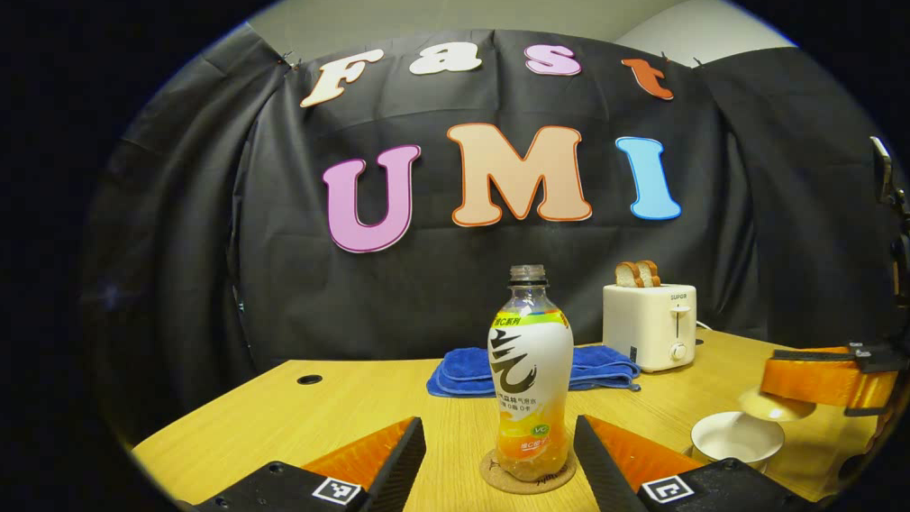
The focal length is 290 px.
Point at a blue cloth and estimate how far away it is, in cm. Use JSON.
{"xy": [603, 368], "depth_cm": 41.2}
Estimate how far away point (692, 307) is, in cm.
40.2
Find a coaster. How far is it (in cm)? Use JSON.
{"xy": [498, 478], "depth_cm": 20.0}
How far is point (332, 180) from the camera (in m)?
0.574
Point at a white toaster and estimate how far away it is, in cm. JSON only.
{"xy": [647, 314], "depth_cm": 41.3}
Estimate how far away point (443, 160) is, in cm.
59.5
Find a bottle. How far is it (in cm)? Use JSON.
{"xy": [531, 333], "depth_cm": 17.6}
